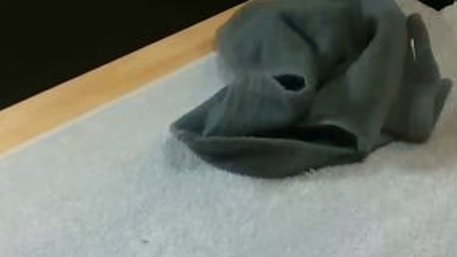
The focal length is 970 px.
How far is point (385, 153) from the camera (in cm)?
64.5
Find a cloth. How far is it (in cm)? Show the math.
Location: (334, 76)
Edges: (219, 35), (428, 138)
Span in pixels = √((428 − 219)² + (138 − 35)²) = 233 px
Real span ≈ 16.9 cm
Depth = focal length × real span ÷ span in pixels = 970 × 16.9 ÷ 233 = 70.4 cm
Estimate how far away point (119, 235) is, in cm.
57.0
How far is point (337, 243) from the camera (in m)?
0.577
